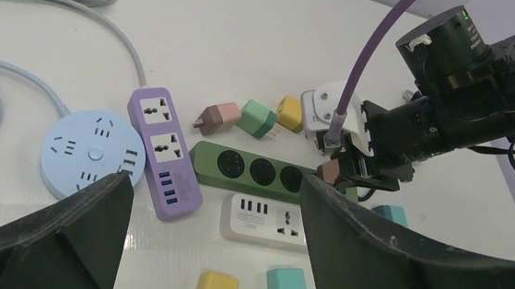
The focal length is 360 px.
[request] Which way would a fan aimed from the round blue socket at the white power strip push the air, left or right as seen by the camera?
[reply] right
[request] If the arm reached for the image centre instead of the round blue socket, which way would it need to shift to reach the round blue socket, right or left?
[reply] left
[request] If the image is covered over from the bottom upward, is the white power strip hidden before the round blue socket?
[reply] yes
